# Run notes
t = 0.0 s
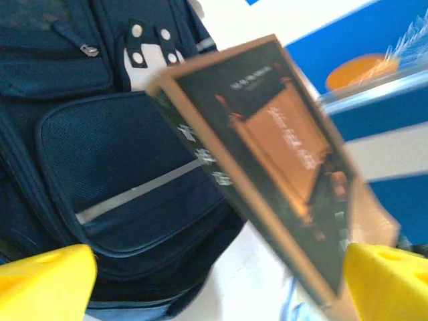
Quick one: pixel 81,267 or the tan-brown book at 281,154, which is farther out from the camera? the tan-brown book at 281,154
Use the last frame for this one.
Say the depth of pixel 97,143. roughly 24.7 cm
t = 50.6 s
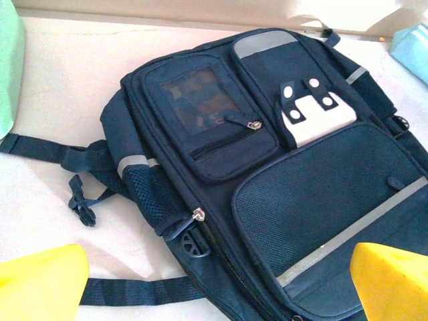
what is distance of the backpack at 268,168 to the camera roughly 29.0 cm
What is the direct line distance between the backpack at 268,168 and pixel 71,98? roughly 27.4 cm
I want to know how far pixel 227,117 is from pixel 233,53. roughly 10.5 cm
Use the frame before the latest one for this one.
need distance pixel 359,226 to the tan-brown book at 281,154 roughly 9.1 cm
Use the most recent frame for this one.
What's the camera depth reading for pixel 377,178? roughly 30.7 cm
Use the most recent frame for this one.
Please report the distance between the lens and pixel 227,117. roughly 32.3 cm
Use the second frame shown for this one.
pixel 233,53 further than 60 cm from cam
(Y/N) N
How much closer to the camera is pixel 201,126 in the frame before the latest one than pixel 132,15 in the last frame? 33.3 cm
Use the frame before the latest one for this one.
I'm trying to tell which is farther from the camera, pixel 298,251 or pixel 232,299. pixel 232,299
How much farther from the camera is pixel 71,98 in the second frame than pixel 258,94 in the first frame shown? 18.7 cm
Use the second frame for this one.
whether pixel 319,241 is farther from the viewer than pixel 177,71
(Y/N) N
